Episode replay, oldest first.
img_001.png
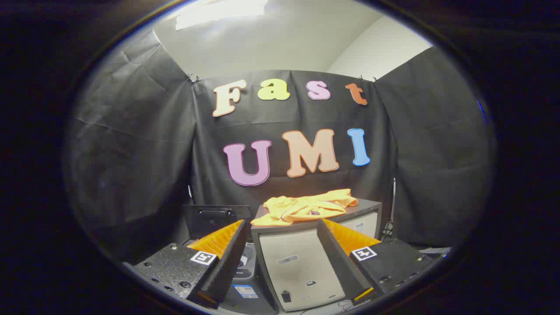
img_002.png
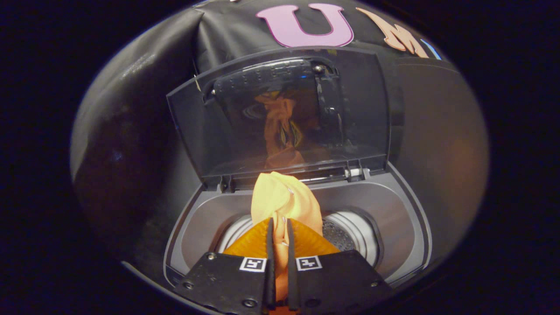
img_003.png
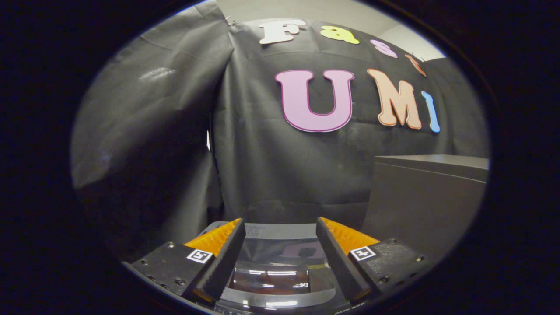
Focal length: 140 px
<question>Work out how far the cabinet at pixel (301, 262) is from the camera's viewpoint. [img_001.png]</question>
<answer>11.8 in</answer>
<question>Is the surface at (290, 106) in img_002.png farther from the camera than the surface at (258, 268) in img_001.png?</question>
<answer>no</answer>
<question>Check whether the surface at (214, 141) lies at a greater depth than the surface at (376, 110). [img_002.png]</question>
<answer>yes</answer>
